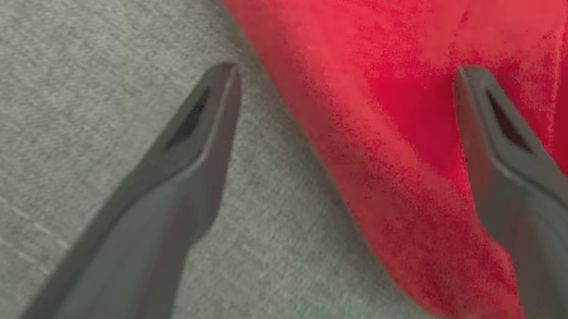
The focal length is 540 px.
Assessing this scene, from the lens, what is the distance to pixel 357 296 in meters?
0.12

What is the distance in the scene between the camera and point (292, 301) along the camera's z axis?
4.67 inches

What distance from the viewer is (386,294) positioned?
0.12m

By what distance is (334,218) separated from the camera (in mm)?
121

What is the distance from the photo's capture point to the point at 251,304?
0.12 m
